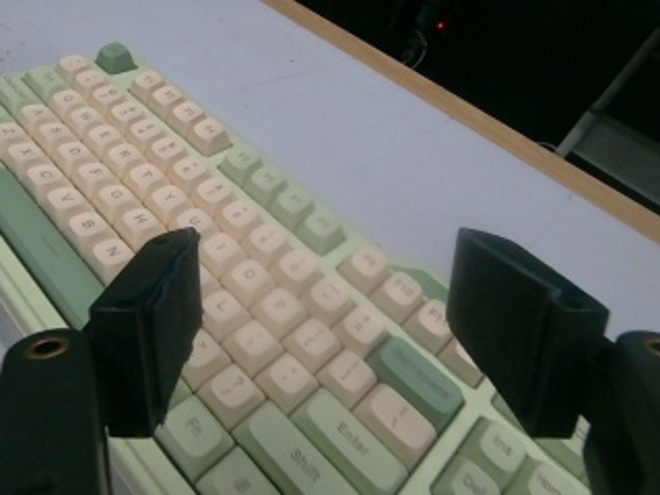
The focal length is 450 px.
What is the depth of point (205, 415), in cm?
14.7
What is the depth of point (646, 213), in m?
0.402
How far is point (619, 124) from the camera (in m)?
1.351
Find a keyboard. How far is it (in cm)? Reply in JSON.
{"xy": [71, 159], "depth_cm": 21.3}
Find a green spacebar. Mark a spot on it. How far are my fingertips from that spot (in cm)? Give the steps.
Where the fingertips would meet: pixel (325, 282), depth ≈ 11.2 cm
Green spacebar: pixel (71, 283), depth ≈ 17.0 cm
Ahead = object depth − fingertip depth = 17.0 − 11.2 = 5.8 cm
Right of the fingertips ≈ -9.2 cm
Down from the fingertips ≈ 0.5 cm
Total distance = √(ahead² + right² + down²) = √(5.8² + (-9.2)² + 0.5²) = 10.9 cm
